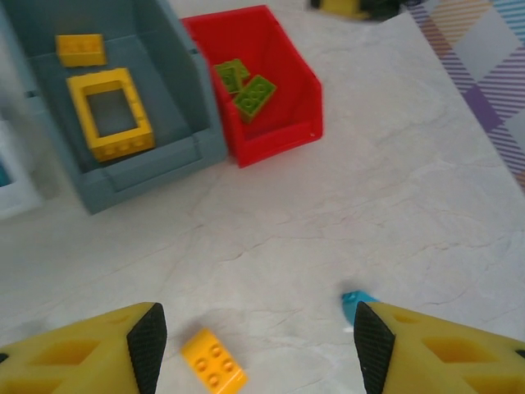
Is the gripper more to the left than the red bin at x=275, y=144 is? Yes
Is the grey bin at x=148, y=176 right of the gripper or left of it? Looks like left.
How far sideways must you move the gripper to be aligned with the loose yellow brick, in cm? About 3.8 centimetres to the left.
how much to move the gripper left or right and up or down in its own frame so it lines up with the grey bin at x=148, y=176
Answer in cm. The gripper should go 10.8 centimetres to the left and 4.8 centimetres down.
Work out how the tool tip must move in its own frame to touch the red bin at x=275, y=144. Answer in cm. Measured from the fingertips in the gripper's own frame, the red bin at x=275, y=144 lies 2.0 centimetres to the right, 3.6 centimetres down and 29.9 centimetres forward.
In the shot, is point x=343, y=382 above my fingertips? No.
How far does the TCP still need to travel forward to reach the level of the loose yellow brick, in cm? I'd say 11.3 centimetres.
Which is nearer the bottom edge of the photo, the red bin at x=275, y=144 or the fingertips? The fingertips are closer to the bottom edge than the red bin at x=275, y=144.
